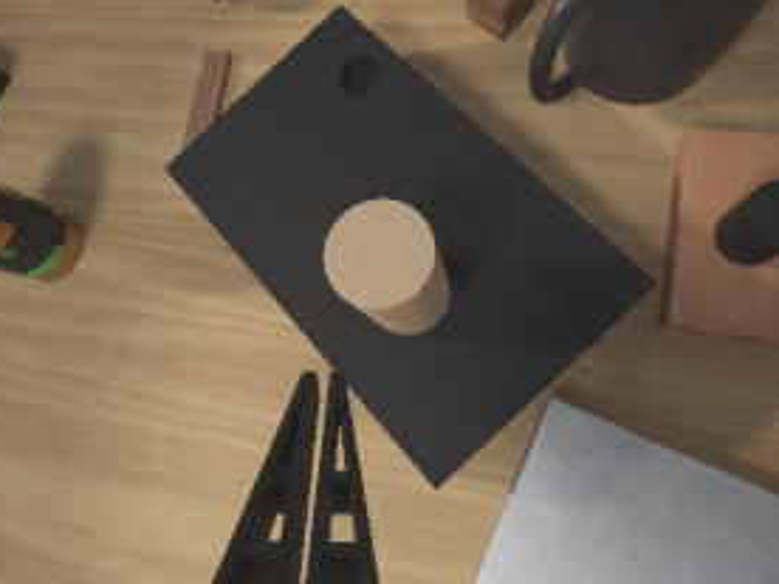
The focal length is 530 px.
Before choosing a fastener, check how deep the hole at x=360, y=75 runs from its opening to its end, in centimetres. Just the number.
0.8
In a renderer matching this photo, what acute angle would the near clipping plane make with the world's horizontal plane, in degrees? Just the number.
16
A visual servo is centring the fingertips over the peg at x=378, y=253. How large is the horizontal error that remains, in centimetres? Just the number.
4.3
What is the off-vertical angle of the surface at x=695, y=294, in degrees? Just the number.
90
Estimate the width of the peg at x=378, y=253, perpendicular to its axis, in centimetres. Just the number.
3.7
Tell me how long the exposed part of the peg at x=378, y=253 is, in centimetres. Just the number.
6.7
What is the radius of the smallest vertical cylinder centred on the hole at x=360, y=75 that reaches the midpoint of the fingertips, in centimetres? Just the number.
15.6
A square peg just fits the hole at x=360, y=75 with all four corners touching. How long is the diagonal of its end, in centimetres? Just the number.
2.1
